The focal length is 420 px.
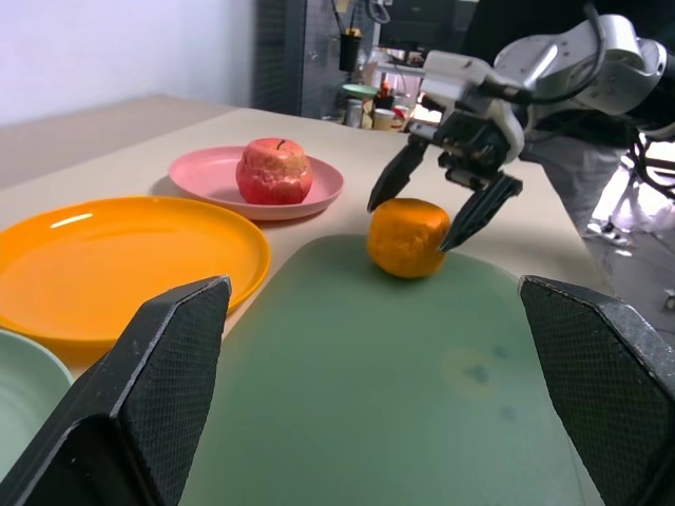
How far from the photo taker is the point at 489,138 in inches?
12.30

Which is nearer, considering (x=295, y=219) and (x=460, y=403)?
(x=460, y=403)

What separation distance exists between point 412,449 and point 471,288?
0.169m

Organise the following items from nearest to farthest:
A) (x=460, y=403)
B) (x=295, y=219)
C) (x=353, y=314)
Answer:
1. (x=460, y=403)
2. (x=353, y=314)
3. (x=295, y=219)

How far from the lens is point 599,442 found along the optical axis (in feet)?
0.235

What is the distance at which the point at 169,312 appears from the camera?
0.072m

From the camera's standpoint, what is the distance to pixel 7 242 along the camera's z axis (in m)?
0.300

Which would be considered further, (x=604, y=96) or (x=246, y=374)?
(x=604, y=96)

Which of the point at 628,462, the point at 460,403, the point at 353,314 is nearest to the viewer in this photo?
the point at 628,462

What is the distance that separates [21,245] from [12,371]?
0.135m

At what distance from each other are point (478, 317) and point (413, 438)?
0.410 ft

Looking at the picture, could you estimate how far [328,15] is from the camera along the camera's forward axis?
1.274 m

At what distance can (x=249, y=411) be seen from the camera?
21.8 centimetres

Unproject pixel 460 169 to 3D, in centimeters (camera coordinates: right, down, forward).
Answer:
(10.3, -7.2, 34.9)

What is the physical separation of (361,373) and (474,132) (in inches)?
7.76

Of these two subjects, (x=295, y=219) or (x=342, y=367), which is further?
(x=295, y=219)

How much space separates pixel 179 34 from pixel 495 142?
0.871 m

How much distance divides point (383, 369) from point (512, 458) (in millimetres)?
83

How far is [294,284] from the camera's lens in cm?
32.7

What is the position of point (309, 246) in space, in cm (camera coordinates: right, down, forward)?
(-2.6, -0.8, 38.5)

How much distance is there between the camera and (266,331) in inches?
10.84

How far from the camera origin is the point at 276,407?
0.223 metres

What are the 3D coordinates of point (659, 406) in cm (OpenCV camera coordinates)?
(4.7, 2.2, 6.0)
